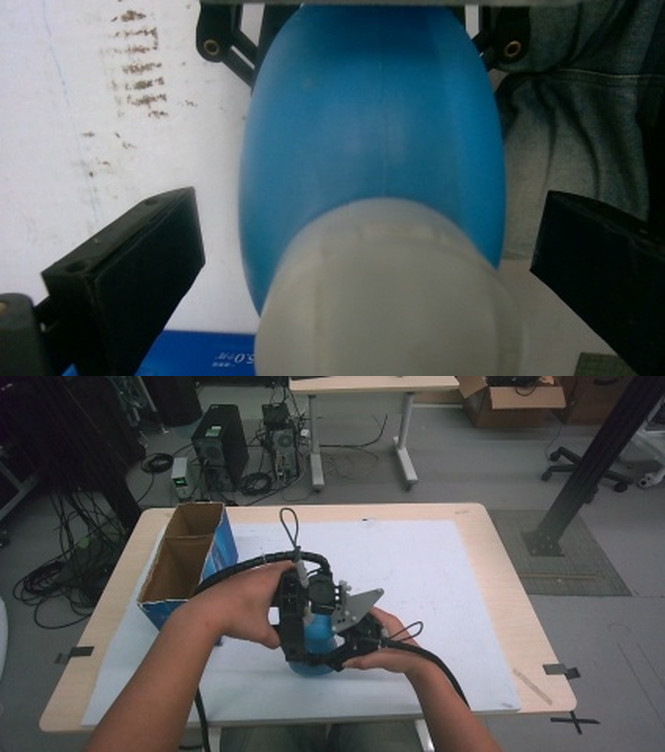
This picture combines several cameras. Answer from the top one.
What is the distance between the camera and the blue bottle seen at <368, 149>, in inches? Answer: 3.4 inches.
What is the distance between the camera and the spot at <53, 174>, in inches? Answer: 10.6 inches.
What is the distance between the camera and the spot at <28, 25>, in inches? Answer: 9.3 inches.
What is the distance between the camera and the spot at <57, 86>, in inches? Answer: 9.8 inches.
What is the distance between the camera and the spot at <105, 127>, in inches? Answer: 10.1 inches.
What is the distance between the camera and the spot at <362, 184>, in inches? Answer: 3.4 inches.
